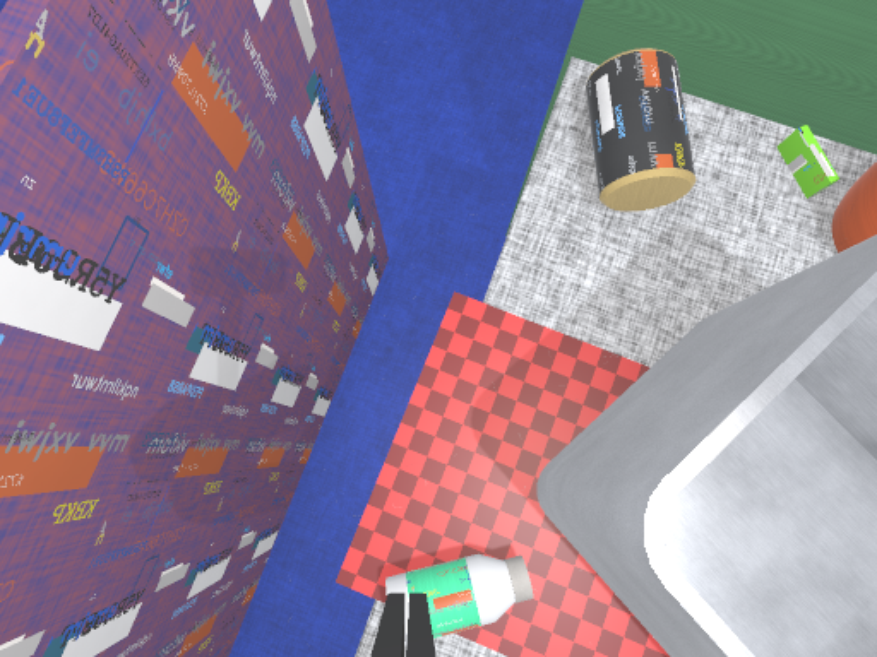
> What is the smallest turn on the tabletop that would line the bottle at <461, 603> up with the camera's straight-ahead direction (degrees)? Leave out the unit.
75
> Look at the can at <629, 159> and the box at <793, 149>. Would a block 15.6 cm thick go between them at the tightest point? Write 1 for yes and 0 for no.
0
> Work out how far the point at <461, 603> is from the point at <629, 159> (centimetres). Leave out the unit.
34.6
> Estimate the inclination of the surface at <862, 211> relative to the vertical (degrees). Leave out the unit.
6
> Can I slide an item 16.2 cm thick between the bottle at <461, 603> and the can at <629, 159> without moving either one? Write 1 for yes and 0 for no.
1
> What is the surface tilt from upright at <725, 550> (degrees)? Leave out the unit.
90
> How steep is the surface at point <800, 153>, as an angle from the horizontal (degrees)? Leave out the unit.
89
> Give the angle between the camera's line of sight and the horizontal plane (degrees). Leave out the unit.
78
